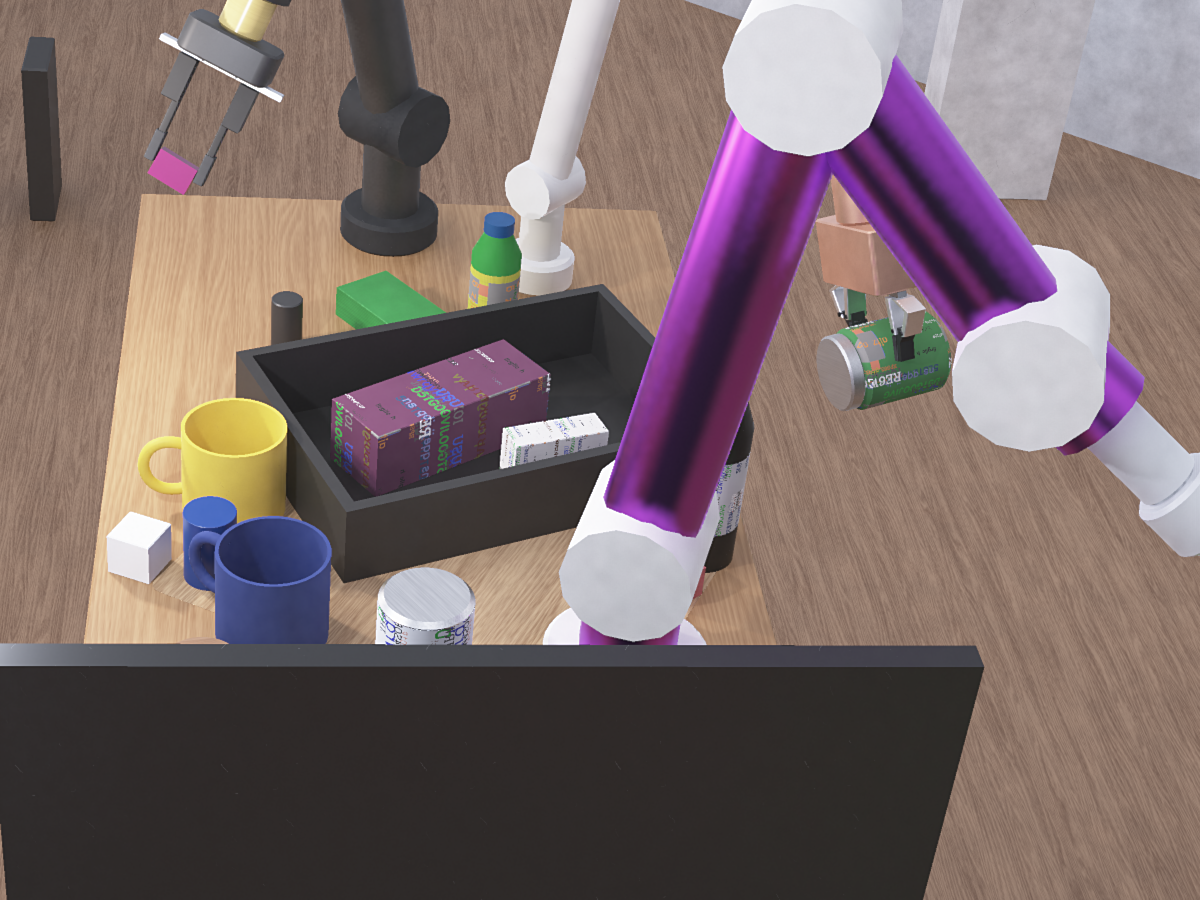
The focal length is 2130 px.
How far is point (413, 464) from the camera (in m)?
1.902
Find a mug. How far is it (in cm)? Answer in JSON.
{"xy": [228, 474], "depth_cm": 179.1}
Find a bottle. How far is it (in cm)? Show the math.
Position in the image: (495, 263)
Edges: (493, 303), (500, 212)
Apparent size = √((500 - 493)² + (303 - 212)²) = 91 px
Physical size ≈ 9.0 cm
Depth = focal length · physical size / apparent size = 2130 · 9.0 / 91 = 210.7 cm
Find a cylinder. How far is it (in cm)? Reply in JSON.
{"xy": [286, 317], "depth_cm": 204.3}
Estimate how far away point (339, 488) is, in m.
1.775
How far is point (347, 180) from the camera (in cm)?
438.1
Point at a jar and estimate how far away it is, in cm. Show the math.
Position in the image: (874, 367)
Edges: (873, 321), (894, 400)
Apparent size = √((894 - 873)² + (400 - 321)²) = 82 px
Physical size ≈ 7.6 cm
Depth = focal length · physical size / apparent size = 2130 · 7.6 / 82 = 197.4 cm
